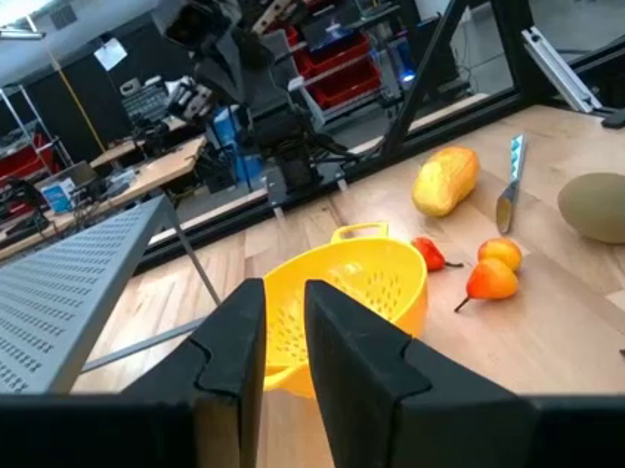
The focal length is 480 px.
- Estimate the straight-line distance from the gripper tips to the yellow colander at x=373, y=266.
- 29.4 cm
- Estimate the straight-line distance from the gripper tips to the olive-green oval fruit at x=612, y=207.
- 35.3 cm
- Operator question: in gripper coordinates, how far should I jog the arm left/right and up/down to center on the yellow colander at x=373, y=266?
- right: 9.4 cm / down: 11.1 cm
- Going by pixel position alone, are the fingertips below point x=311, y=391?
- no
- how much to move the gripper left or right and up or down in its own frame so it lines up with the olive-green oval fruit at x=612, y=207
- right: 25.9 cm / down: 5.3 cm
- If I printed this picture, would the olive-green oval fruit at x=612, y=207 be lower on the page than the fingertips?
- no
